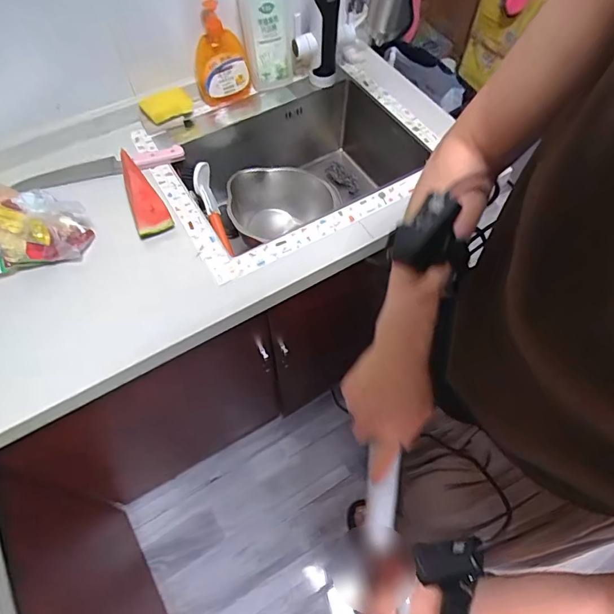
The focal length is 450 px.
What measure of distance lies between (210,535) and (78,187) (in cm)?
96.2

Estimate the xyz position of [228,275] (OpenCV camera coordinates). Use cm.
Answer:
(-12.9, -5.2, 73.1)

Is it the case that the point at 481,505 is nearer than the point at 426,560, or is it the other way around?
the point at 426,560

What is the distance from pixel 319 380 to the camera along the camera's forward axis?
1.343 meters

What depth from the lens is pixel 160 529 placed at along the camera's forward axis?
4.009 feet

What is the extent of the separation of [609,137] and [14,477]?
89.0 centimetres

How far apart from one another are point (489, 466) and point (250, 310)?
0.405 meters

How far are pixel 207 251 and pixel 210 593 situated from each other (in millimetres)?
926

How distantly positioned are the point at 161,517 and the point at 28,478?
553 mm

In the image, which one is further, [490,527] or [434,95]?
[434,95]

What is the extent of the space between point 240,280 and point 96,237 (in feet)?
0.832

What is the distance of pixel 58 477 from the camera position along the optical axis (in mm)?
851

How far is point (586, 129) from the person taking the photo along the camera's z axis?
255 mm

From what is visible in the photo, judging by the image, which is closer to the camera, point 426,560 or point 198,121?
point 426,560

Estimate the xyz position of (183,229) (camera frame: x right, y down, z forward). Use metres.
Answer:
(-0.214, -0.134, 0.773)

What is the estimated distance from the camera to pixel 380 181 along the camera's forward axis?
1131 millimetres

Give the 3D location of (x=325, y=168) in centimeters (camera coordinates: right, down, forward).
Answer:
(4.5, -34.2, 110.3)

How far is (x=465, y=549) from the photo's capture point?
1.396 feet

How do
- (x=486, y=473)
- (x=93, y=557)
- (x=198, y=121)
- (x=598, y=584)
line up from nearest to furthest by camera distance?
(x=598, y=584) → (x=486, y=473) → (x=198, y=121) → (x=93, y=557)

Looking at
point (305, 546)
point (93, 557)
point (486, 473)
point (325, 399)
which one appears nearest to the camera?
point (486, 473)

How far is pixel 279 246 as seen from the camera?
2.494 ft

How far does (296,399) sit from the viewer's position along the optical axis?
1.352 metres

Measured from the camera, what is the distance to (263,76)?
3.048ft
